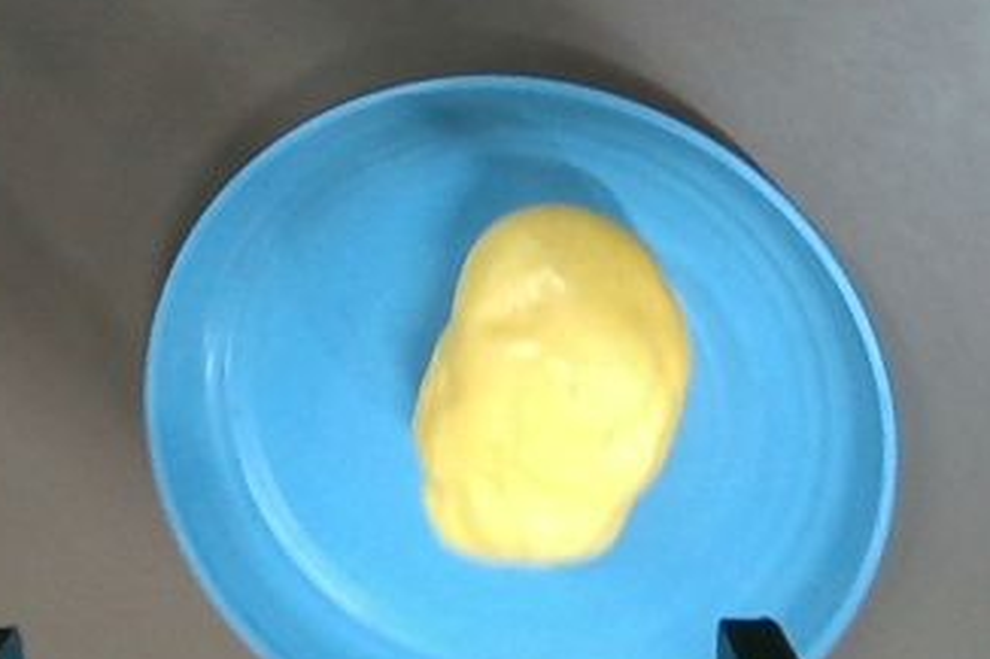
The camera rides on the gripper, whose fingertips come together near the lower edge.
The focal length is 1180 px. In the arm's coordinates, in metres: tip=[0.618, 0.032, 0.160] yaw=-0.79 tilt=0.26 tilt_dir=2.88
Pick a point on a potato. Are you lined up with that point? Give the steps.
Potato: pixel (554, 381)
Where the gripper would land: (507, 362)
Error right in the image ≈ 0.010 m
Error up in the image ≈ -0.004 m
Image right, in the arm's axes = (cos(yaw), sin(yaw)) = (cos(-0.79), sin(-0.79)) = (0.704, -0.710)
Image up, in the arm's axes = (-sin(yaw), cos(yaw)) = (0.710, 0.704)
Move = error right × image right + error up × image up = 0.010 × (0.704, -0.710) + (-0.004) × (0.710, 0.704) = (0.004, -0.010) m
New position = tip + move = (0.618, 0.032) + (0.004, -0.010) = (0.622, 0.022) m
Distance to move = √(0.004² + (-0.010)²) = 0.011 m
Lined up (within 0.02 m)? 0.011 < 0.02, so yes
